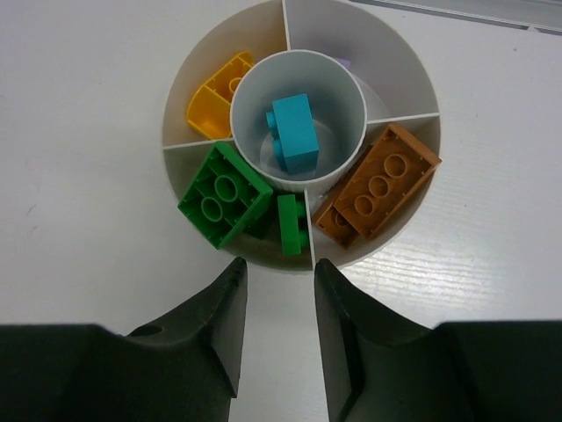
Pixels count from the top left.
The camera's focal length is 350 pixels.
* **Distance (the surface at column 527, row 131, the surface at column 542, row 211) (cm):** 6.3
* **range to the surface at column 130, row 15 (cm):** 28.5
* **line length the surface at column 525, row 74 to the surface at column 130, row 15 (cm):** 32.3
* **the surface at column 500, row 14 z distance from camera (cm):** 28.6
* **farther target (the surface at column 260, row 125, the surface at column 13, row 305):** surface at column 13, row 305
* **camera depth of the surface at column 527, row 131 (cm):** 26.5
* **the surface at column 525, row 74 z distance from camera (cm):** 26.7
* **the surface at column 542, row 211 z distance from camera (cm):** 26.2
